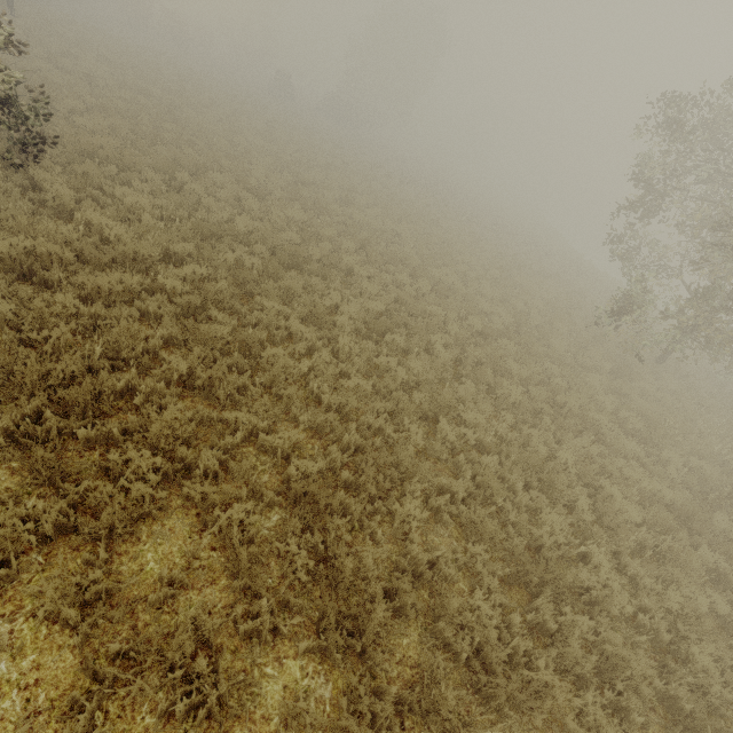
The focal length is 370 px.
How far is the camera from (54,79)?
1384 cm

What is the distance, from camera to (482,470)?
6449 millimetres

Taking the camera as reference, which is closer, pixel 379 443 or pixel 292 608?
pixel 292 608

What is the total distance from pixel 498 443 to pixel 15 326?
8.62m

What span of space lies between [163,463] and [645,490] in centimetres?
995

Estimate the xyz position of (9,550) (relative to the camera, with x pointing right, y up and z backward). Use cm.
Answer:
(-303, -156, -311)

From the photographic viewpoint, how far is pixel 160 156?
11648 mm

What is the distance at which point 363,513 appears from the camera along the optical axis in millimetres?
5102

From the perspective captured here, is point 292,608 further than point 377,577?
No

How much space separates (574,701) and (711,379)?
18.9 m

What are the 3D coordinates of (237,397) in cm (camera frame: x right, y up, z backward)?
(-205, -50, -583)

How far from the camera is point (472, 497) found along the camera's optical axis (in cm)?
614

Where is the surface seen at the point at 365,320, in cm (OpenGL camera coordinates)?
(-1, 115, -912)

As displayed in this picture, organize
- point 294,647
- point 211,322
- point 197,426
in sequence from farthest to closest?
point 211,322
point 197,426
point 294,647

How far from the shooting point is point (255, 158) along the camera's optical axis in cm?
1661

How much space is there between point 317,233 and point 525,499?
418 inches

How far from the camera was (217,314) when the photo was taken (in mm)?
6934

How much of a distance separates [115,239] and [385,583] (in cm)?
810

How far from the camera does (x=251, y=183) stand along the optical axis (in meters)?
13.0

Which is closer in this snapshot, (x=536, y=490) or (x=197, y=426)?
(x=197, y=426)

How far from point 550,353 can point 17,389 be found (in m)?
12.8

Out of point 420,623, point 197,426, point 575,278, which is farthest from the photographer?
point 575,278
